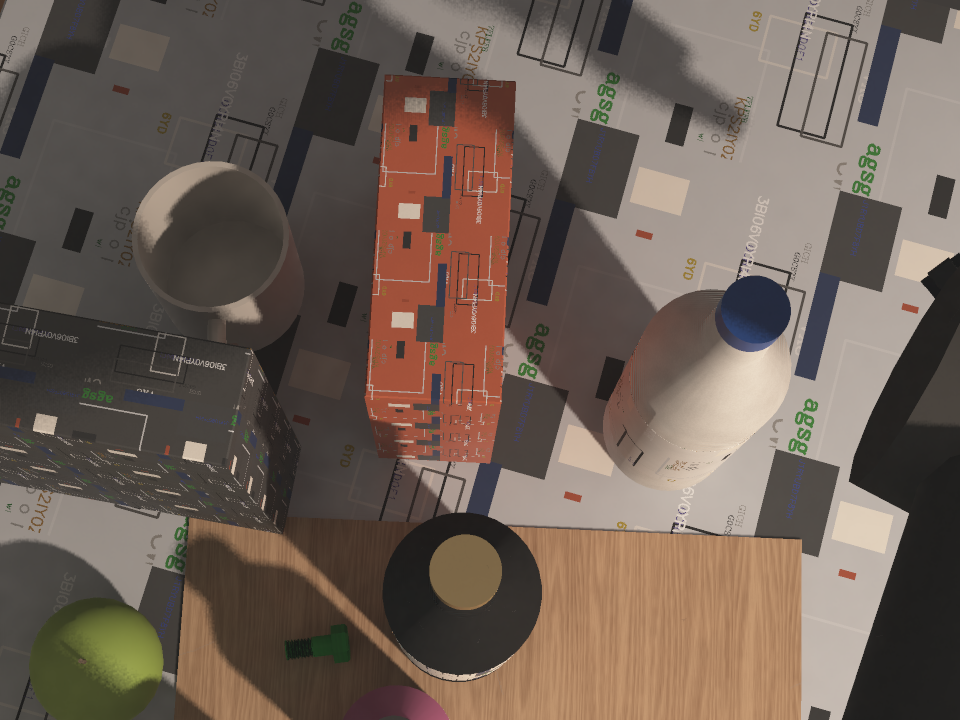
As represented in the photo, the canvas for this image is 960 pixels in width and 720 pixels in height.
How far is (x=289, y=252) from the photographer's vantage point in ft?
3.109

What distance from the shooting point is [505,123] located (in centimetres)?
86.3

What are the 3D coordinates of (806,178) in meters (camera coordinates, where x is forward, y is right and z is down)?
(1.067, 0.201, -0.112)

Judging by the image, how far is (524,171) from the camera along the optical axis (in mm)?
1064

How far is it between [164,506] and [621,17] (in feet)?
1.360

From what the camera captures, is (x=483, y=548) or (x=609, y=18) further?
(x=609, y=18)

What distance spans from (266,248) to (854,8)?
39.9 centimetres

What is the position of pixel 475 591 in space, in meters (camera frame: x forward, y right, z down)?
(0.709, -0.002, 0.095)

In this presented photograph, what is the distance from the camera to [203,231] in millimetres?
1047

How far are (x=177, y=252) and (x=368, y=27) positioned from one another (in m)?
0.186

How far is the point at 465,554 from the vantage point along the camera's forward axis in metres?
0.712

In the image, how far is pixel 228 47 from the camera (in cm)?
107.6

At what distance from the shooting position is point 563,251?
1.054 m

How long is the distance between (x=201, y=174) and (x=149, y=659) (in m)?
0.268

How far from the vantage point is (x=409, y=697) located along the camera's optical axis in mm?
896

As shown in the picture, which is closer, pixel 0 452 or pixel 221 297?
pixel 0 452

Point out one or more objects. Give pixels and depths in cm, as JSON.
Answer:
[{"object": "bolt", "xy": [322, 645], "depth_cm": 98.5}, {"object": "bottle", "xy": [700, 383], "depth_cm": 81.0}]

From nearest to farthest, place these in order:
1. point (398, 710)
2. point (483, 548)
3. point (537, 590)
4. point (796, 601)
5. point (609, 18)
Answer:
point (483, 548)
point (537, 590)
point (398, 710)
point (796, 601)
point (609, 18)
